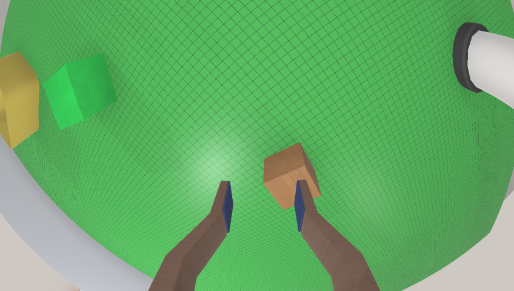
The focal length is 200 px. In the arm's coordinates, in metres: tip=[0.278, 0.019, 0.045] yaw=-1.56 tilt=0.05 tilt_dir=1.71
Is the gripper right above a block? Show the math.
Block: at (287, 174)
Spot straight below the gripper: (266, 136)
Gap right in the image ≈ 0.021 m
Gap up in the image ≈ -0.016 m
Image right, in the arm's axes = (cos(yaw), sin(yaw)) = (cos(-1.56), sin(-1.56)) = (0.011, -1.000)
Image up, in the arm's axes = (-sin(yaw), cos(yaw)) = (1.000, 0.011)
Move = gap right × image right + gap up × image up = 0.021 × (0.011, -1.000) + (-0.016) × (1.000, 0.011) = (-0.016, -0.021) m
New position = tip + move = (0.278, 0.019) + (-0.016, -0.021) = (0.262, -0.002) m
Distance to move = √((-0.016)² + (-0.021)²) = 0.026 m
Lined up (within 0.02 m)? 0.026 ≥ 0.02, so no
